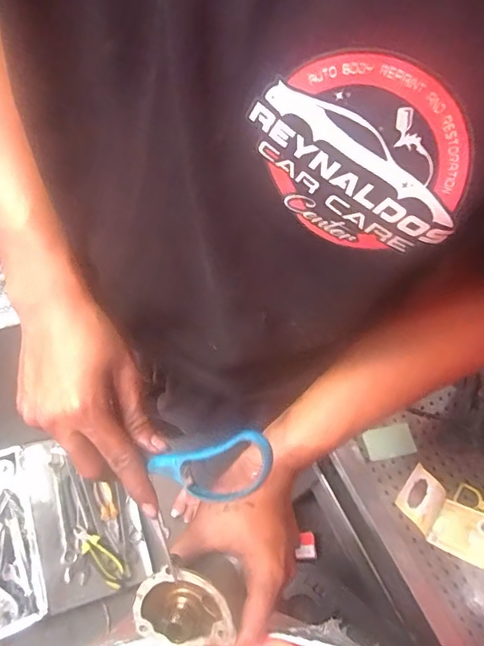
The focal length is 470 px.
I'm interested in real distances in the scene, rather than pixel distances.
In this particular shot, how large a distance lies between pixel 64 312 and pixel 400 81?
25.1 centimetres

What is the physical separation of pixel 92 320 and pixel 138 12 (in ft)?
0.626

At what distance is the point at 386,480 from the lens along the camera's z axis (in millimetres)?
649

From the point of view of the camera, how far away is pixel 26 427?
123.9 cm

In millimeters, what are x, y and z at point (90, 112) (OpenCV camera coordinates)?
(-78, -108, 241)

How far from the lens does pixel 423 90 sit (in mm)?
150

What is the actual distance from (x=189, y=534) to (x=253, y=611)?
2.77 inches

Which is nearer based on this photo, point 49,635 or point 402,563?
point 402,563

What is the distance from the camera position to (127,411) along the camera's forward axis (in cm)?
32.9

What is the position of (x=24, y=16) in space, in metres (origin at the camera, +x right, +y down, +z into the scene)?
(-0.098, -0.137, 0.211)

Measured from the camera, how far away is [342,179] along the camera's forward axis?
0.596 ft

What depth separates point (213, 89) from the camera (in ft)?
0.611

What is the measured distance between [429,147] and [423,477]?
1.833 feet

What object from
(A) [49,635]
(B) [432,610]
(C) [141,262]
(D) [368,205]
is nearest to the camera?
(D) [368,205]

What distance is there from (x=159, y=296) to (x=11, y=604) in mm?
1047

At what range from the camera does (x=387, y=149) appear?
0.547 ft

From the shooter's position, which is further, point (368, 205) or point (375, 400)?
point (375, 400)

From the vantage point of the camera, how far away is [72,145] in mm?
264

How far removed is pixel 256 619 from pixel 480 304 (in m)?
0.268

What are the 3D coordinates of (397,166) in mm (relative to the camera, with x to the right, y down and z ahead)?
(54, -54, 170)

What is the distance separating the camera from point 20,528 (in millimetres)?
1081

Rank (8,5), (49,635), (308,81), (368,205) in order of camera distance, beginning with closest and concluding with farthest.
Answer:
(308,81) < (368,205) < (8,5) < (49,635)

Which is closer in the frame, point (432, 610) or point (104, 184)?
point (104, 184)
